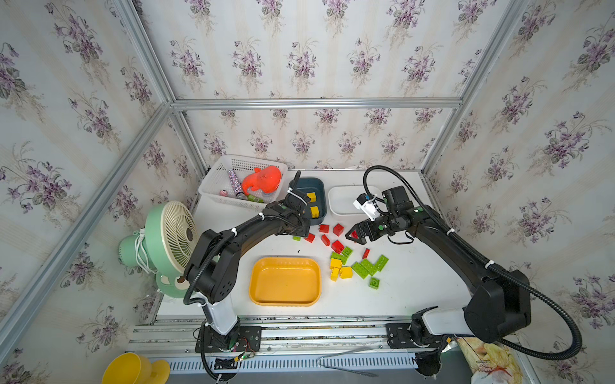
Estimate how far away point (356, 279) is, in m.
0.878
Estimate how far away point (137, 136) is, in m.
0.788
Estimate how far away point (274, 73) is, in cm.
94.9
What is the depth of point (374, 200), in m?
0.738
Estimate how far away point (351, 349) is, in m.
0.734
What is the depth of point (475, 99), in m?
0.947
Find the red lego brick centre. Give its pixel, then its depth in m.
(337, 246), 0.937 m
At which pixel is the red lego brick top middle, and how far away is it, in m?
(338, 229), 0.976 m
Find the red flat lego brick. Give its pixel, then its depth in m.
(324, 238), 0.958 m
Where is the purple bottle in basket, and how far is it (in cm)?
(236, 184), 111.2 cm
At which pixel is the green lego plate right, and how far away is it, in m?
(382, 260), 0.923 m
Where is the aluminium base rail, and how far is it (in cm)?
(292, 344), 73.3 cm
